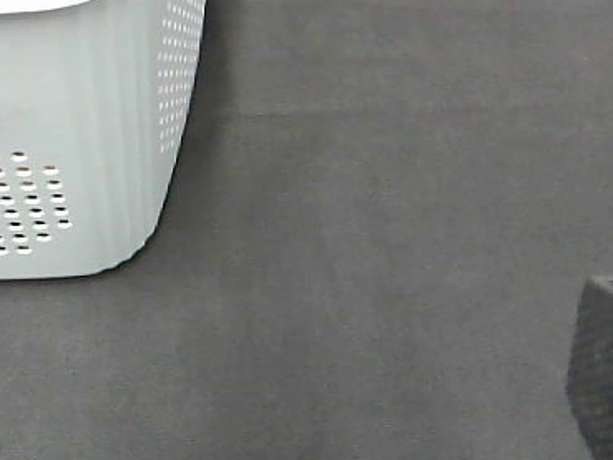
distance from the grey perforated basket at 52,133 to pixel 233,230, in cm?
The estimated distance from pixel 233,230 to the grey perforated basket at 52,133 is 14.7 centimetres.
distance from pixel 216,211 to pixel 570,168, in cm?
The estimated distance from pixel 570,168 to pixel 216,211 is 19.7 centimetres.
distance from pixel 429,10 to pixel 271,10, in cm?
The estimated distance from pixel 271,10 to pixel 429,10 is 10.3 centimetres.
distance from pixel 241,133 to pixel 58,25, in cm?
The estimated distance from pixel 58,25 to pixel 241,133 is 21.9 centimetres.
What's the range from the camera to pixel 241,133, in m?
Along the camera's viewing axis, pixel 241,133 is 0.462 metres out.
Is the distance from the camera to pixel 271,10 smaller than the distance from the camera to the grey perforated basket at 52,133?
nope
